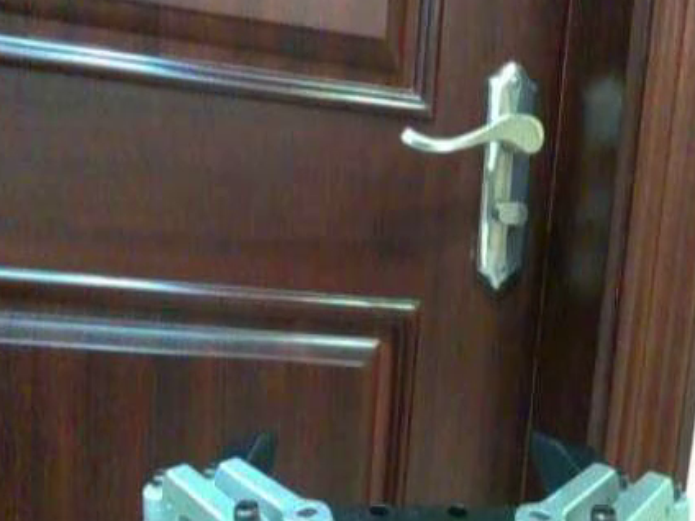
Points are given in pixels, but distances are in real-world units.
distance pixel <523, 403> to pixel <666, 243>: 7 in
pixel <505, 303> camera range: 18 in
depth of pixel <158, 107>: 17 in
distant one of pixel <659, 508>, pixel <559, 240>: pixel <559, 240>
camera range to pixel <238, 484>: 6 in
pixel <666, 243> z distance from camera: 14 in
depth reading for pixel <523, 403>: 19 in
